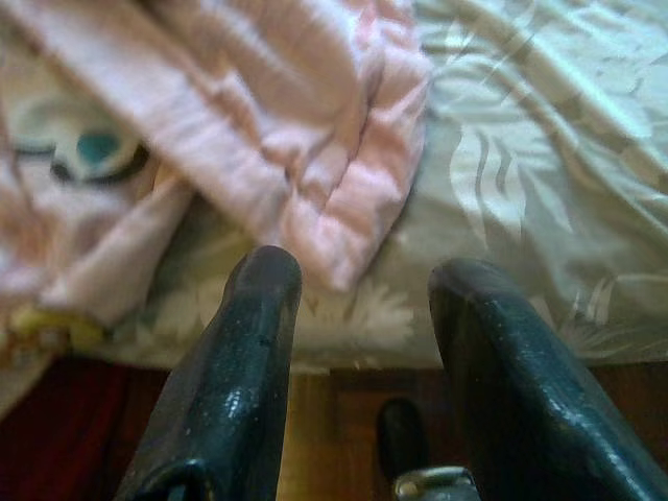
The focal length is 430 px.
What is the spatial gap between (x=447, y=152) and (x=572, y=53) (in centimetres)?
12.0

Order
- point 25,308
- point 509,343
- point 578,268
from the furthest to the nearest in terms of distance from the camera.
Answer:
point 578,268 > point 25,308 > point 509,343

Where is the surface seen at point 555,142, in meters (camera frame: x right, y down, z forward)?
(0.149, -0.073, 0.278)

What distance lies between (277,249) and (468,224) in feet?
0.664

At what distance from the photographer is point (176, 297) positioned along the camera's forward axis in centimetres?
29.5

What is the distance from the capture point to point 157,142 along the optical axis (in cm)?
24.0

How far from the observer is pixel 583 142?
276 millimetres

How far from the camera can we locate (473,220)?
0.899 feet

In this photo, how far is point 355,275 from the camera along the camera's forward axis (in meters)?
0.268

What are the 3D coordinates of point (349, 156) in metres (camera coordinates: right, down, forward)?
(0.011, -0.061, 0.267)

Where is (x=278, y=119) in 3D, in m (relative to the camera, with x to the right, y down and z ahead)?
(-0.034, -0.083, 0.265)

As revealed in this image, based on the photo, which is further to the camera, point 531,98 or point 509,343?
point 531,98

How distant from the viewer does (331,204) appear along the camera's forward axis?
265mm

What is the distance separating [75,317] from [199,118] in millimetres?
136

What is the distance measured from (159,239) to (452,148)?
0.196m

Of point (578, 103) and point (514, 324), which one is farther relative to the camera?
point (578, 103)

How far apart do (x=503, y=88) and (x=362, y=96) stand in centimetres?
10.5

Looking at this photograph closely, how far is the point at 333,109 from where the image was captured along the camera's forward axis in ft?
0.870

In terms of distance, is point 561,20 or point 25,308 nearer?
point 25,308

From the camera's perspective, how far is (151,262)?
255 mm

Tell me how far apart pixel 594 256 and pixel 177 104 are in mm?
279

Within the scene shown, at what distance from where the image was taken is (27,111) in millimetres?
256

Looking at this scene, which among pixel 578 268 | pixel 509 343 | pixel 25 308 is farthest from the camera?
pixel 578 268
